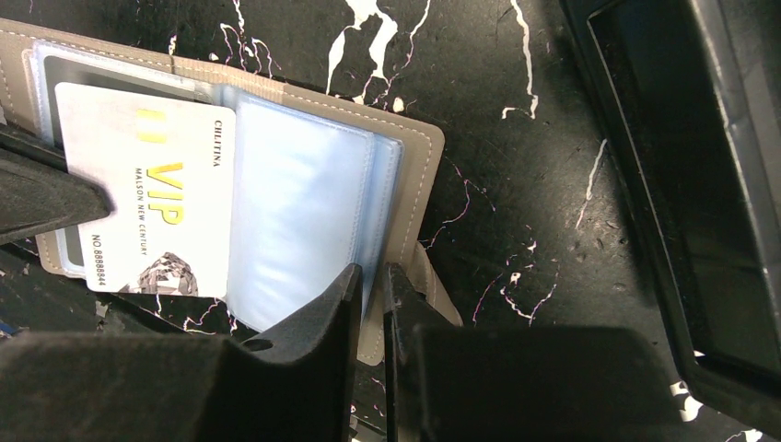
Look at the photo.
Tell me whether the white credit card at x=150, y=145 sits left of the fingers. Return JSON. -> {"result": true}
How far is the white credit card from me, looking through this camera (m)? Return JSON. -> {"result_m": 0.141}
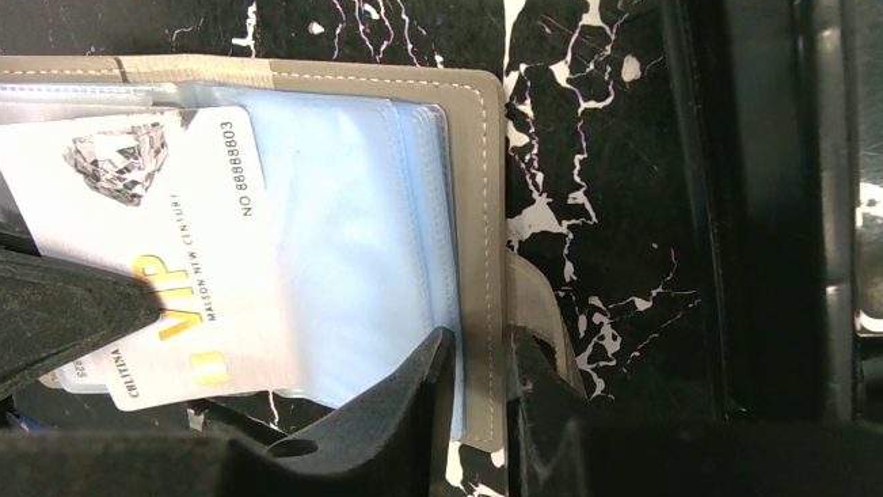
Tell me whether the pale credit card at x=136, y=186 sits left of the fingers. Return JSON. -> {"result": true}
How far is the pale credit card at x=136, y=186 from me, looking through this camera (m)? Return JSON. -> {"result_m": 0.142}
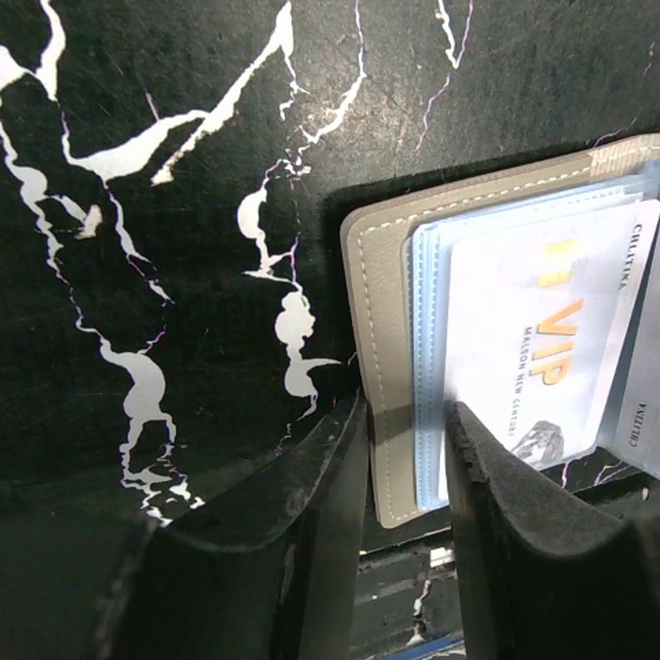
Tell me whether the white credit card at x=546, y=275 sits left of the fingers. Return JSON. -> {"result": false}
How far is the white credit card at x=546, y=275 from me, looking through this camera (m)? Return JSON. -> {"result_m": 0.136}
